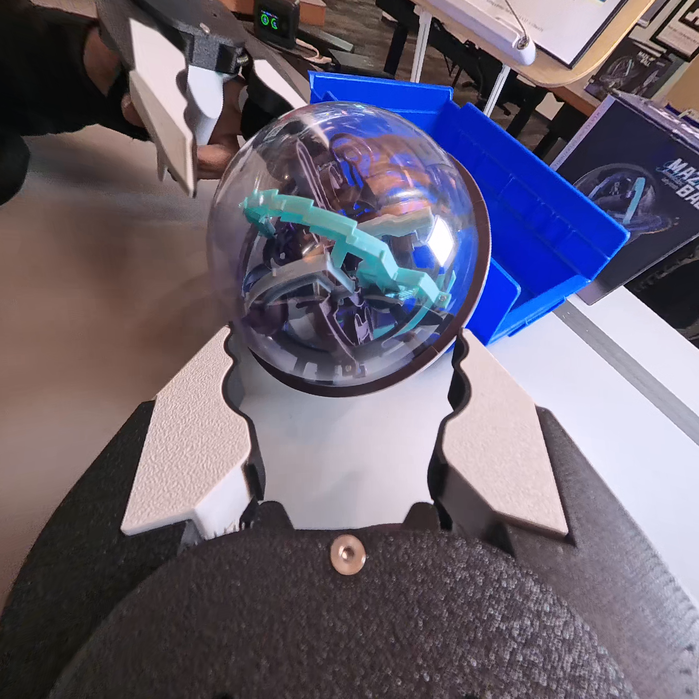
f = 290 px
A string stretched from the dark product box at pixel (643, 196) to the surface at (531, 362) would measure two hundred twenty-four millimetres.
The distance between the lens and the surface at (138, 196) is two hundred seventy-four millimetres.
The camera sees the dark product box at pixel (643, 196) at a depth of three hundred twenty-one millimetres.
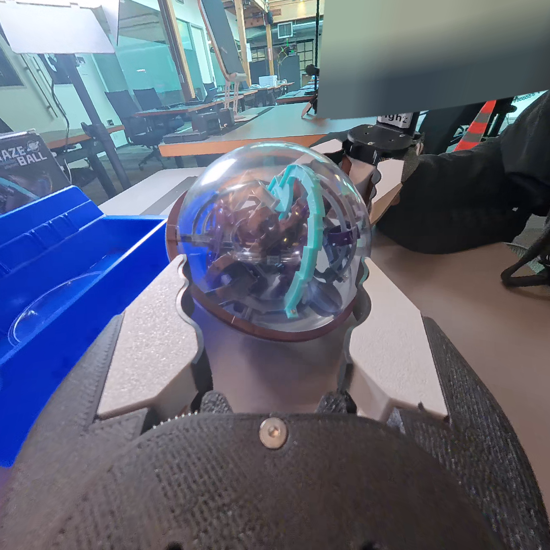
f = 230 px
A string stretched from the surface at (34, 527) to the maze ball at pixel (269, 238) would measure one hundred fifteen millimetres.
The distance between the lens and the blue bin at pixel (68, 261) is three hundred twelve millimetres.
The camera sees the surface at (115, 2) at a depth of four hundred thirty-two millimetres.
